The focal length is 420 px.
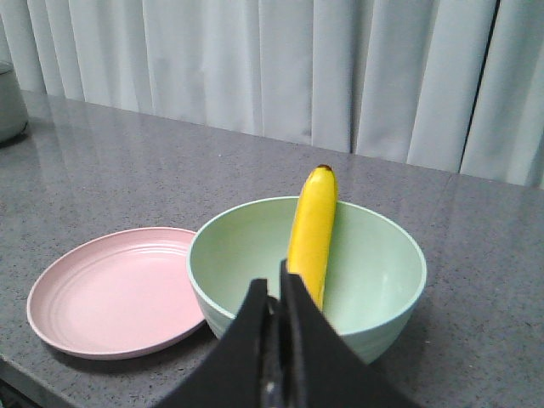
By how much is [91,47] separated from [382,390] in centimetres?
118.2

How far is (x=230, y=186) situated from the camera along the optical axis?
0.692m

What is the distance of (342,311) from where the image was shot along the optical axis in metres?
0.410

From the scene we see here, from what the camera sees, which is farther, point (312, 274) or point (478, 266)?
point (478, 266)

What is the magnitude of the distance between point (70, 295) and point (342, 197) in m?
0.403

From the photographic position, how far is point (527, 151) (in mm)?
685

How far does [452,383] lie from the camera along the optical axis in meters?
0.354

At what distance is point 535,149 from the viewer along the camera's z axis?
2.224ft

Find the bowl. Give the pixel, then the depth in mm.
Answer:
[374, 271], 411 mm

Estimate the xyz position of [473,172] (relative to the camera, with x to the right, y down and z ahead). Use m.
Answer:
(0.356, -0.039, 0.734)

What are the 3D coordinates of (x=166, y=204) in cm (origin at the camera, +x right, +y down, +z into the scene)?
(-15.7, 1.5, 63.6)

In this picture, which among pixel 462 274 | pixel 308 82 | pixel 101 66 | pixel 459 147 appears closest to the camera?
pixel 462 274

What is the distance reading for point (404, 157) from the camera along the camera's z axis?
79.2 centimetres

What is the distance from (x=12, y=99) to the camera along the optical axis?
0.858 m

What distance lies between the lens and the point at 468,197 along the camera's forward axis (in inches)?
26.01

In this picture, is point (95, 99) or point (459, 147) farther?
point (95, 99)

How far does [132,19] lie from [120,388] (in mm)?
853

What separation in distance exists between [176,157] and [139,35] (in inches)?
14.17
